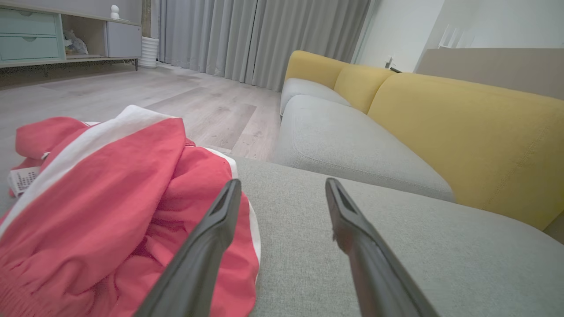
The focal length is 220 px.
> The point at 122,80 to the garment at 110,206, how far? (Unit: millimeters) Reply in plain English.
A straight line from the point at 122,80 to the garment at 110,206 would be 2411 mm long.
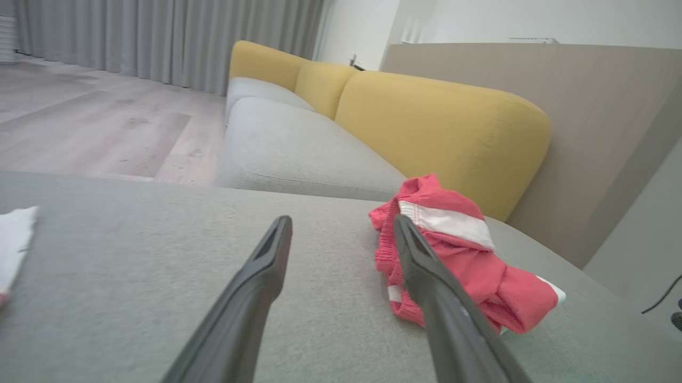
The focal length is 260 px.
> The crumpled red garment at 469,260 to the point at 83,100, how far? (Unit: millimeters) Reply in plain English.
A straight line from the crumpled red garment at 469,260 to the point at 83,100 would be 2430 mm long.
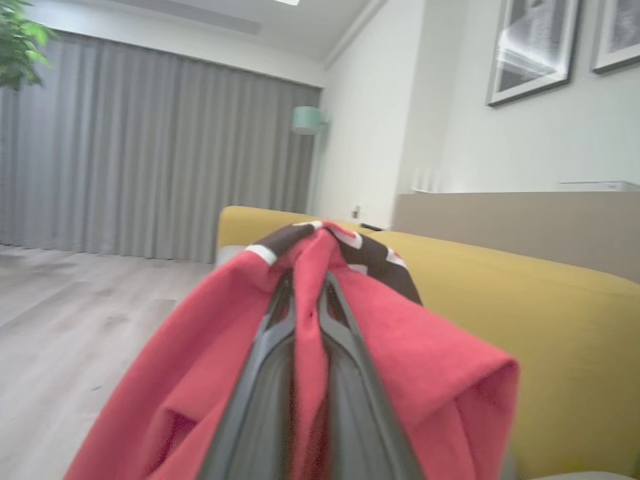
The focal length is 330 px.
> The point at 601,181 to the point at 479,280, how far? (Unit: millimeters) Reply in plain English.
A straight line from the point at 601,181 to the point at 479,280 would be 604 mm long.
